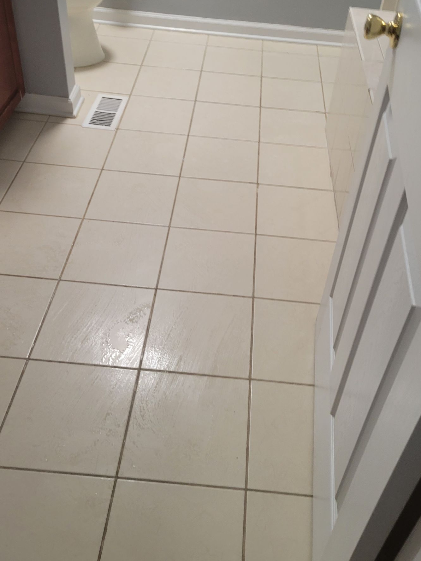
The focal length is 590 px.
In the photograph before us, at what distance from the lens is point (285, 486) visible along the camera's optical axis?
1377 mm

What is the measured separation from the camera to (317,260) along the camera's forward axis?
194cm

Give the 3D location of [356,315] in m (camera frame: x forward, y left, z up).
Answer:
(1.13, -0.28, -0.07)

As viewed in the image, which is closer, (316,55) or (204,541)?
(204,541)

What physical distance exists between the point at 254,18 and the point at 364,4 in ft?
1.99

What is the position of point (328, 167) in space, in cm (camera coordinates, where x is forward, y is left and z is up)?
(236, -48, 46)

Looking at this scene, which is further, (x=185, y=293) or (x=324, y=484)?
(x=185, y=293)

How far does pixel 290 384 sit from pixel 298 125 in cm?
141

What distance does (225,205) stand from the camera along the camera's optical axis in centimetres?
213

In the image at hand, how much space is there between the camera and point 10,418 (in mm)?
1457

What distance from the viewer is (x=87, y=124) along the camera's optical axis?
247cm

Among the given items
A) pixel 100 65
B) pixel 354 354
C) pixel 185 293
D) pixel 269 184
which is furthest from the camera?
pixel 100 65

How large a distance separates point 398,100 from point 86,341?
3.45ft

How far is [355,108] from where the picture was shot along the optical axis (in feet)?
6.68

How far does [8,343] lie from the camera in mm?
1613

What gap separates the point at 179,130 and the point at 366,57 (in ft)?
2.73

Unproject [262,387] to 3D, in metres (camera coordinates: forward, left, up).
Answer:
(1.56, -0.14, -0.28)

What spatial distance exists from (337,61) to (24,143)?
1.68 metres

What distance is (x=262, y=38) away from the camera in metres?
3.26

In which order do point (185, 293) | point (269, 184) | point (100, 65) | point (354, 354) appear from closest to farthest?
point (354, 354) < point (185, 293) < point (269, 184) < point (100, 65)

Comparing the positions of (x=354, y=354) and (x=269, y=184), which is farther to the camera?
(x=269, y=184)

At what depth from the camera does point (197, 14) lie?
10.5ft

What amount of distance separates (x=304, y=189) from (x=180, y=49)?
135 centimetres
